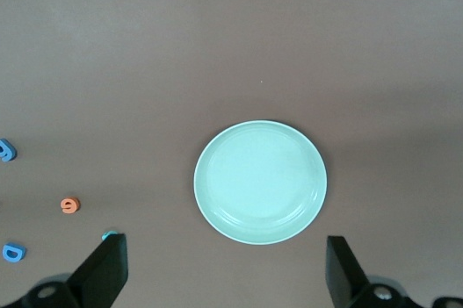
Q: How much more must the gripper move forward for its fingers to be level with the blue plate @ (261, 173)?
A: 35.6 centimetres forward.
Q: The blue plate sits on which side of the fingers, left or right?
A: Right, I think.
